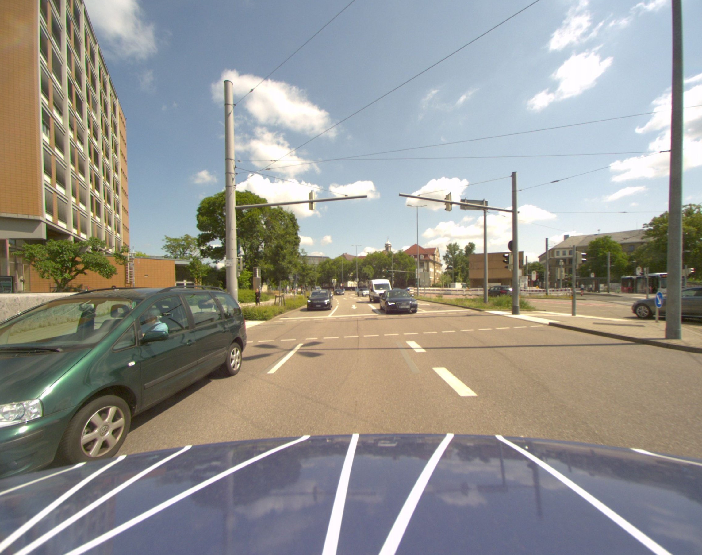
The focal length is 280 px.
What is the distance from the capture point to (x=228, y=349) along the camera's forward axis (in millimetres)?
5101

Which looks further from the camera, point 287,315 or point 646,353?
point 287,315

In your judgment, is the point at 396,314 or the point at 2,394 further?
the point at 396,314

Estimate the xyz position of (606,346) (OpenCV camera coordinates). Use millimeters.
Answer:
(6852, 1838, 7232)

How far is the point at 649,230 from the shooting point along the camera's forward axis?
7109 cm

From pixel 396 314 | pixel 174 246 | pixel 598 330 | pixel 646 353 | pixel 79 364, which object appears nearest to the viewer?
pixel 79 364

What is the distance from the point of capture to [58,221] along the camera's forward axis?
1114 inches

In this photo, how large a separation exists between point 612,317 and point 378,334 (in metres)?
12.6

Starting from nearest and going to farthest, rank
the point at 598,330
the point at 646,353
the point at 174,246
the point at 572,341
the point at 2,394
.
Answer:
the point at 2,394
the point at 646,353
the point at 572,341
the point at 598,330
the point at 174,246

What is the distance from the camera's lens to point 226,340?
5161 millimetres

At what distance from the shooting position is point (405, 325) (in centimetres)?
1226

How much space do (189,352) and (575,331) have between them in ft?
35.7

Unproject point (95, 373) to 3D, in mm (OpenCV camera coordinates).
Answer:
(-2475, 931, 2707)

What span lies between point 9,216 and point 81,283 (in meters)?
7.48

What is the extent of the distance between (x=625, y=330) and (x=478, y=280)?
162ft

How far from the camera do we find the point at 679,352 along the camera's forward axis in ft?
19.6

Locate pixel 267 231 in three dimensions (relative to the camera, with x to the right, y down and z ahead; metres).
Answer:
(-14.07, -7.69, 48.06)

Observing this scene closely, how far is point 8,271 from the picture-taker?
85.8 feet

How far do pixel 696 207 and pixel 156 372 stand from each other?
10913cm

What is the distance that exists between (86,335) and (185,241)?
88.4 m

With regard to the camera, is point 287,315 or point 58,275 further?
point 58,275

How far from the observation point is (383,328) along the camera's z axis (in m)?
11.9

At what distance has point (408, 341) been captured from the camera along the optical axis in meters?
8.96
